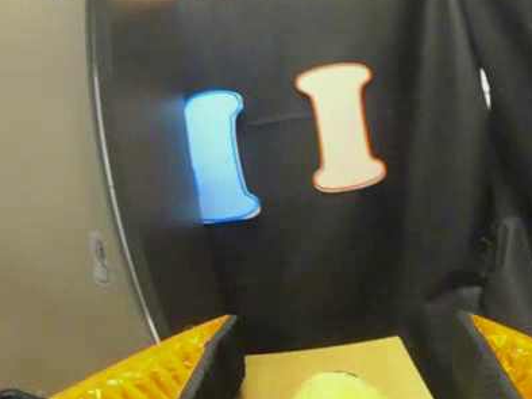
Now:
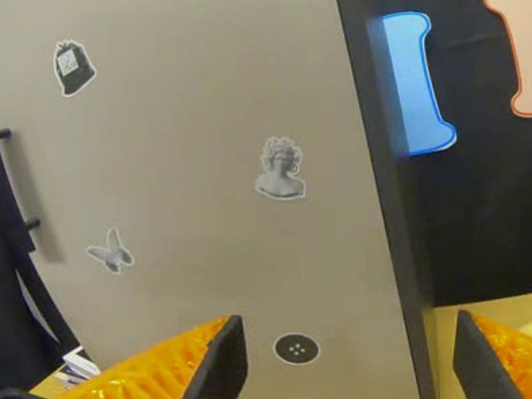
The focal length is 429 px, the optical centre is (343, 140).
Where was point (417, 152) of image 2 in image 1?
[216, 220]
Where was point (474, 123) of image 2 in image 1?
[277, 196]
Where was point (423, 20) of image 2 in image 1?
[235, 99]
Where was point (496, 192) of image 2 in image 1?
[297, 260]
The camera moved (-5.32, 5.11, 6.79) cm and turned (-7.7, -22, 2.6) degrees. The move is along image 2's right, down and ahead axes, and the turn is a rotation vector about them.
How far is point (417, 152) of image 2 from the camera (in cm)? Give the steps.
Same point in image 1: (216, 220)
Lens distortion: too large to triangulate
Depth by eye ~ 84.2 cm
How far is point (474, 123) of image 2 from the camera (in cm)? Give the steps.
Same point in image 1: (277, 196)
Lens distortion: too large to triangulate
Depth by eye ~ 85.2 cm
